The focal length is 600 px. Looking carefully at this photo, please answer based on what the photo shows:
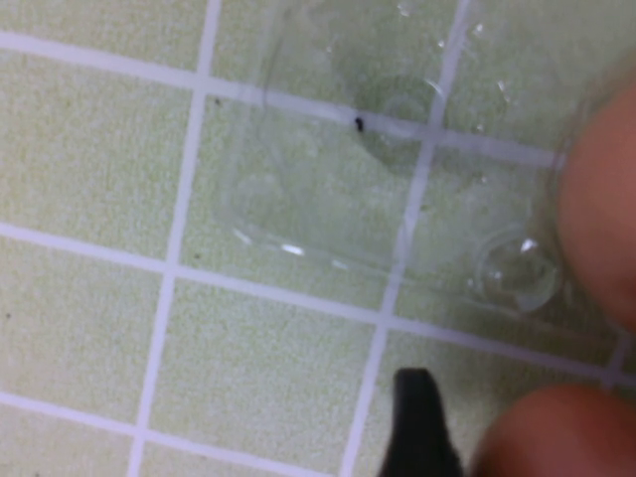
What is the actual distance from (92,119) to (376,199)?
6.2cm

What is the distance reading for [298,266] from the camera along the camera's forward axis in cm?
13.1

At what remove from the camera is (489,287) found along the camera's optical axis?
0.13 m

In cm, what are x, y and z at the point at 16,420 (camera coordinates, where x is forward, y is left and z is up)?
(14.7, 7.2, -4.1)

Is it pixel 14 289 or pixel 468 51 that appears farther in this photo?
pixel 14 289

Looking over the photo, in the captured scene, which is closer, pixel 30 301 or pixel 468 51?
pixel 468 51

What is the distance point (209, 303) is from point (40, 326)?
41mm

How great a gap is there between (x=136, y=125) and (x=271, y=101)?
29 mm

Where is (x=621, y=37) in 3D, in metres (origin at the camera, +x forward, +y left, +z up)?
(0.115, -0.058, 0.041)

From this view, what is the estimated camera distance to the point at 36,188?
0.13m

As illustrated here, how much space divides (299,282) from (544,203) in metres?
0.05

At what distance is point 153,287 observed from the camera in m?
0.14

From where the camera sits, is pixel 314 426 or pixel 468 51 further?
pixel 314 426

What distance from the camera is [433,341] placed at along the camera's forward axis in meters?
0.13

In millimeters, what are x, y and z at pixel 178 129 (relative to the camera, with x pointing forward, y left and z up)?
(127, 29, 26)

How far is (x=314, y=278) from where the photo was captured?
0.13 meters

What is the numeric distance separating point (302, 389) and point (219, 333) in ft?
0.07

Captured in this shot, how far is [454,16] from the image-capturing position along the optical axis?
117mm

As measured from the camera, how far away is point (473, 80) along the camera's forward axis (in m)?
0.12

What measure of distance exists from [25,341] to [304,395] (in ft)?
0.22

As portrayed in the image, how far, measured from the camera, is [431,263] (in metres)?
0.13
